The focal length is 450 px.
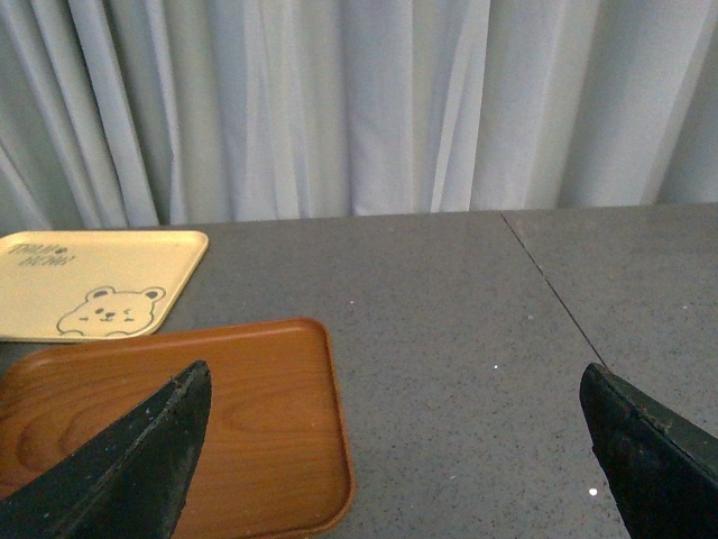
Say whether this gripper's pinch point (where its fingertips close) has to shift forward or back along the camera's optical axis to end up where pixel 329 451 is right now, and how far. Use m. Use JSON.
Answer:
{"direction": "forward", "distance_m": 0.254}

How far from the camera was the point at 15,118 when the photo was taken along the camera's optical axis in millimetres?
602

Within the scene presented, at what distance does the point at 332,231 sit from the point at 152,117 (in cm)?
29.6

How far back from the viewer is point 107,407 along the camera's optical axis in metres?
0.40

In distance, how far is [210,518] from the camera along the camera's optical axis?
12.30 inches

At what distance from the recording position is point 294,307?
20.36 inches

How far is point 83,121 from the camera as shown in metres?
0.59

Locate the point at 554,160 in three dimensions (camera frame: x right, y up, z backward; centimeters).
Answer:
(30.2, 17.7, -68.7)

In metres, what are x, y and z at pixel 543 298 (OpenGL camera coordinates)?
(0.216, -0.027, -0.523)

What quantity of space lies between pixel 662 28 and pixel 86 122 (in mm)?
761

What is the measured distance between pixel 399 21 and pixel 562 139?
0.31 m

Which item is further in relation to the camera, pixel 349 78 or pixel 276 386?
pixel 349 78

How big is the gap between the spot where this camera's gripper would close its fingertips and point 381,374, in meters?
0.33

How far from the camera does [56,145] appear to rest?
0.61m

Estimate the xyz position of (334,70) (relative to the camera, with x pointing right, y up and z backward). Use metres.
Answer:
(-0.033, 0.271, -0.590)

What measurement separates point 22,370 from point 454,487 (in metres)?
0.42

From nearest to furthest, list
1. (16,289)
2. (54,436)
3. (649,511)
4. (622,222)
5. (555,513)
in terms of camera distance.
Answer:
1. (649,511)
2. (555,513)
3. (54,436)
4. (16,289)
5. (622,222)

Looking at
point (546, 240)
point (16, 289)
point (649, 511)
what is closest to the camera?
point (649, 511)

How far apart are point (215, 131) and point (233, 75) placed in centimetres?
9.1

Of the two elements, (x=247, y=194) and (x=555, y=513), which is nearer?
(x=555, y=513)

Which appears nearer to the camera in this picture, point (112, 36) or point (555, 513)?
point (555, 513)

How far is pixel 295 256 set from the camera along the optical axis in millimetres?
615

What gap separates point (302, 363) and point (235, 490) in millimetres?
136

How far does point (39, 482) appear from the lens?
0.211ft

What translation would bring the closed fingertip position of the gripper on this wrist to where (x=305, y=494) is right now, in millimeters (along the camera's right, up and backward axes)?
(-47, -139, -225)

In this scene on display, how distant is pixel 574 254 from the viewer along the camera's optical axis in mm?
607

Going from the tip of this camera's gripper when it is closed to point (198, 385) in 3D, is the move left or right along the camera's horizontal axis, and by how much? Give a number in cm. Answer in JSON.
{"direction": "left", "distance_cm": 4.1}
